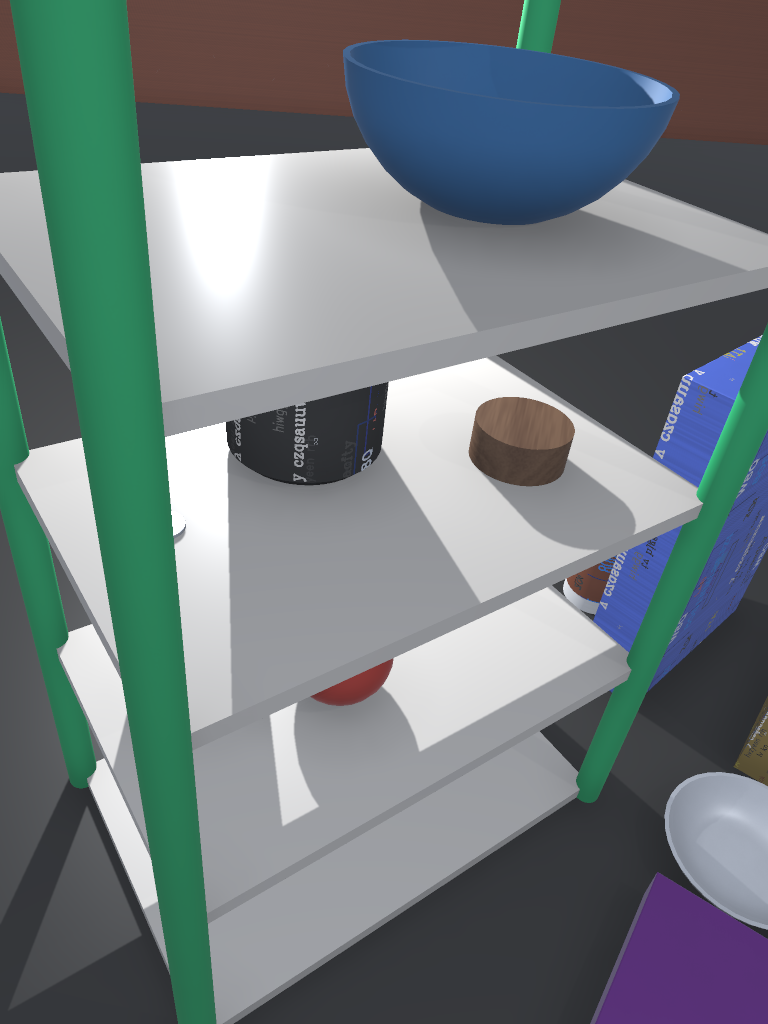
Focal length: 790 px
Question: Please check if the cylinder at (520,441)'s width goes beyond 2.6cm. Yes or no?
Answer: yes

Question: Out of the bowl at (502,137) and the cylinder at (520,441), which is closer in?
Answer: the bowl

